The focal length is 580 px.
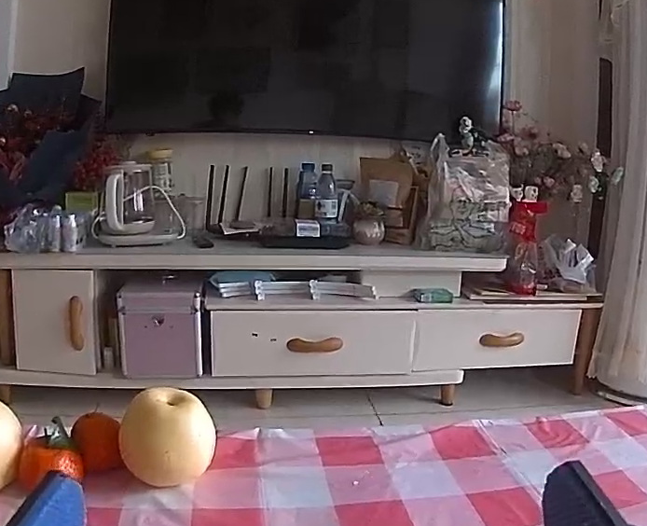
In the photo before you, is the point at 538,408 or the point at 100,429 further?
the point at 538,408

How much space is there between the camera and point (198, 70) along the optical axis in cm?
158.9

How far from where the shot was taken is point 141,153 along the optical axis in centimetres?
163.2

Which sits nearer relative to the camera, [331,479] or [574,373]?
[331,479]

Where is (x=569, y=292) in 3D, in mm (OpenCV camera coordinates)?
(736, 78, 1600)

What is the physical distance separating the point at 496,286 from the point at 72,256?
3.857 feet

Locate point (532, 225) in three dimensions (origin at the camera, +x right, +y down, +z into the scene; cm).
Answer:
(59.9, -11.5, 156.1)

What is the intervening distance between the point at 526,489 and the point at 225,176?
1.427 meters

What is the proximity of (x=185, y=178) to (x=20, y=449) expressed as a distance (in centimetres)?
134.8

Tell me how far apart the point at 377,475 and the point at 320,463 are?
0.053m

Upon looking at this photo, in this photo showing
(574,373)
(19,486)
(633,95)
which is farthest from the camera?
(574,373)

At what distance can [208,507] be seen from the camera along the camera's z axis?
0.407 meters

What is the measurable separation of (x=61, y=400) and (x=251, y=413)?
545 mm

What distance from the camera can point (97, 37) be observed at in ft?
5.126

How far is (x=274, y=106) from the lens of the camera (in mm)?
1646

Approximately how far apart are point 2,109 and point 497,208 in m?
1.455

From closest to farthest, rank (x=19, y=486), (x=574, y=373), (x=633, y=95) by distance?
(x=19, y=486) < (x=633, y=95) < (x=574, y=373)

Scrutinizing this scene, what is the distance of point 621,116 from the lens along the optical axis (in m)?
1.592

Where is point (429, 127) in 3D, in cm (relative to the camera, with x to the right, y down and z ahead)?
(32.7, -42.3, 172.0)

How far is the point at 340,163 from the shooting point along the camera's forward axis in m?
1.728

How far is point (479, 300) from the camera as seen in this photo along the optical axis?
5.129 feet

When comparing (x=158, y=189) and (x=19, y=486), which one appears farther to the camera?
(x=158, y=189)

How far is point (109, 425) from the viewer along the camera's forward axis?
1.460 feet
